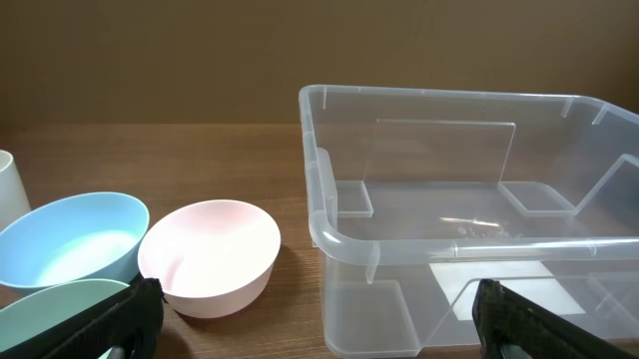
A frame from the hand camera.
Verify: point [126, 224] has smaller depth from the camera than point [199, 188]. yes
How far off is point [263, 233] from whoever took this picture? 31 cm
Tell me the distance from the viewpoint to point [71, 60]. 51 cm
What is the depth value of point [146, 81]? 55 cm
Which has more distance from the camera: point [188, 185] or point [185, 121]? point [185, 121]
